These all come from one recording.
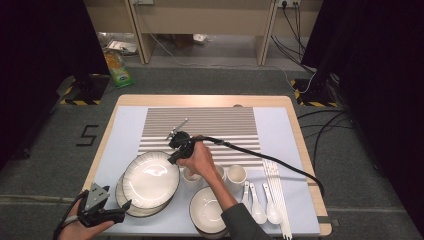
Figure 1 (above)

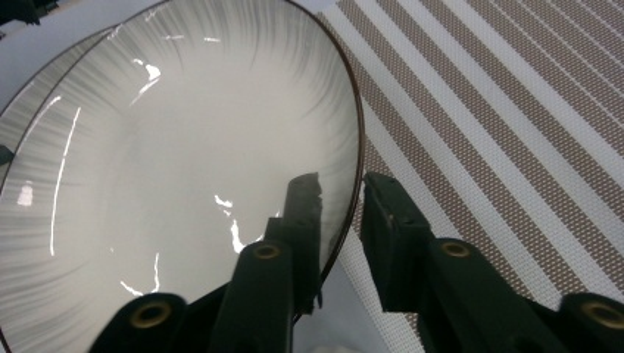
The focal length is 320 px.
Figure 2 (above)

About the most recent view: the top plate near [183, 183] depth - 0.19 meters
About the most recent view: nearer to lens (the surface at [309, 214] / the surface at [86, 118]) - The surface at [309, 214]
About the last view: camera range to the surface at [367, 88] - 0.19 meters
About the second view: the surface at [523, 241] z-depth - 0.16 meters
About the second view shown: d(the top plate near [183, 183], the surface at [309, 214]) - 0.13 meters
